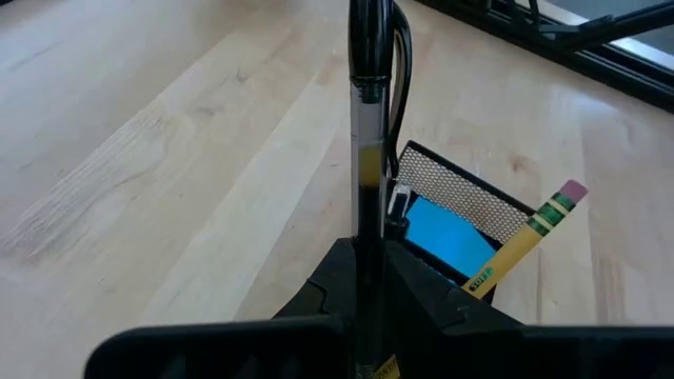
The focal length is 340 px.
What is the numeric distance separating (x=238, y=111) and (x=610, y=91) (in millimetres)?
463

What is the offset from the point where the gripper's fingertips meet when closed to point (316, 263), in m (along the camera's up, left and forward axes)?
(-0.027, 0.025, 0.114)

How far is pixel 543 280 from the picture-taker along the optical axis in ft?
0.840

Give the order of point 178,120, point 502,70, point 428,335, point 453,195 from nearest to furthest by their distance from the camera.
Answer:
point 428,335
point 453,195
point 178,120
point 502,70

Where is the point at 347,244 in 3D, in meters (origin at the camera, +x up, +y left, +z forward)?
(-0.015, -0.002, 0.100)

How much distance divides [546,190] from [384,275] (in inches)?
11.08

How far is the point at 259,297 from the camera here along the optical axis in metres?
0.204

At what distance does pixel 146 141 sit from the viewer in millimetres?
245

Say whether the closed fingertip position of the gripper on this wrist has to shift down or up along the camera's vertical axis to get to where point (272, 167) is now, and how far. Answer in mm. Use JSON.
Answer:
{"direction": "up", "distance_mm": 38}

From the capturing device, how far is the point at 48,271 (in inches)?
7.35

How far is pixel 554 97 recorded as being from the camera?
0.399m

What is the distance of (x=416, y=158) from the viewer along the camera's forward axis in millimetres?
243

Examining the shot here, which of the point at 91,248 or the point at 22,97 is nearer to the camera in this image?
the point at 91,248

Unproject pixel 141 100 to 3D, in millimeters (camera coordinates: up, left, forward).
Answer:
(72, 154, 264)

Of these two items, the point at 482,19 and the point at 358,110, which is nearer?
the point at 358,110

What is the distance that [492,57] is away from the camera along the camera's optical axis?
0.415 m

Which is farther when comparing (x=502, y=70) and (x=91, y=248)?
(x=502, y=70)

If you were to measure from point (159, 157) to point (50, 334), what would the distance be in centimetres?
12.1

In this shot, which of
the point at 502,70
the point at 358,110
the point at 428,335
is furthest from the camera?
the point at 502,70

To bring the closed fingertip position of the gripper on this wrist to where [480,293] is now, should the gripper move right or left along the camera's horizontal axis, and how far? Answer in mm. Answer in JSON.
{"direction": "right", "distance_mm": 39}

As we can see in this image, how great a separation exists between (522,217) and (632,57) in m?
0.418

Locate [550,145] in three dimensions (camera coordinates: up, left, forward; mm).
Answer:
(49, -216, 347)

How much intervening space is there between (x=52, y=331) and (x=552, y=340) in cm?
22.5

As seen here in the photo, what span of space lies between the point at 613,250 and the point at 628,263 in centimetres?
1.4

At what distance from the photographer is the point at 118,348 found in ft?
0.115

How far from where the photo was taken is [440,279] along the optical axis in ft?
0.252

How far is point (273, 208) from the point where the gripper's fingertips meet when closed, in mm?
141
